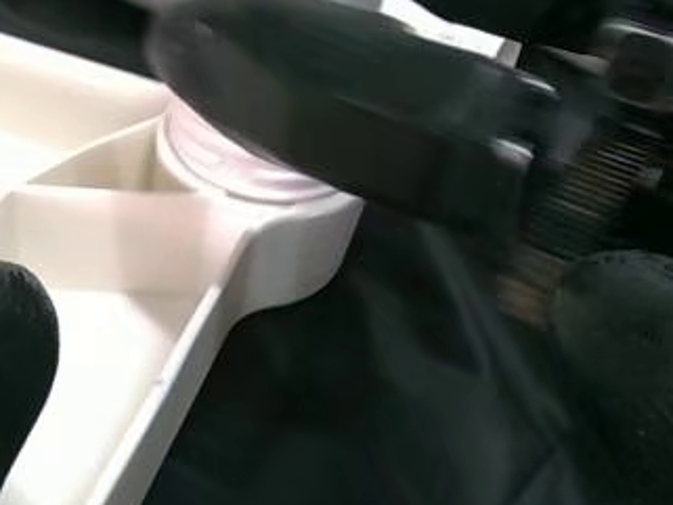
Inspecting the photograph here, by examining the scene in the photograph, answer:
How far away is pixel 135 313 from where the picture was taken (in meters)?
0.178

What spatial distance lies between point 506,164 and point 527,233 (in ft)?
0.050

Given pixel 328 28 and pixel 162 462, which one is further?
pixel 162 462

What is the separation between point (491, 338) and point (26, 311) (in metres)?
0.155

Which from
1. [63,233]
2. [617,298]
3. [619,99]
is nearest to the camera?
[617,298]

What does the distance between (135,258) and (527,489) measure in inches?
3.86

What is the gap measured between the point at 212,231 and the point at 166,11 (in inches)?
2.09

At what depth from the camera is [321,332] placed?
212mm

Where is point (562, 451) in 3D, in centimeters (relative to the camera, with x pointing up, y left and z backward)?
(-4.5, -5.1, -20.2)

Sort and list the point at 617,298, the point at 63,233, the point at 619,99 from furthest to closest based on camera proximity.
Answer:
the point at 63,233, the point at 619,99, the point at 617,298

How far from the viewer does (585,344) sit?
9.5 centimetres

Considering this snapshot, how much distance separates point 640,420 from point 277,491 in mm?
105

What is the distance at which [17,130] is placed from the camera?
20.4 centimetres

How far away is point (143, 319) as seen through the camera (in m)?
0.178

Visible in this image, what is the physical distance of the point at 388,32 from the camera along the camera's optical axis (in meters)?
0.122

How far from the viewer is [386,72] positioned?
0.117m

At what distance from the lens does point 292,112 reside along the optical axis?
12.4cm

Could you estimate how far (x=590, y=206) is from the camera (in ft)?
0.402

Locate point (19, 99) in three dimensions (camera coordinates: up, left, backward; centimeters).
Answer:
(3.7, 7.7, -20.0)

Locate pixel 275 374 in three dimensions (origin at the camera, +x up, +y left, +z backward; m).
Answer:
(-0.028, 0.014, -0.199)

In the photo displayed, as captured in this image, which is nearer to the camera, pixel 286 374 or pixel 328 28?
pixel 328 28

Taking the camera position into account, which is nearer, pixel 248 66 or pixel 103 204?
pixel 248 66

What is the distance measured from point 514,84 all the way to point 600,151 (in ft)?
0.058
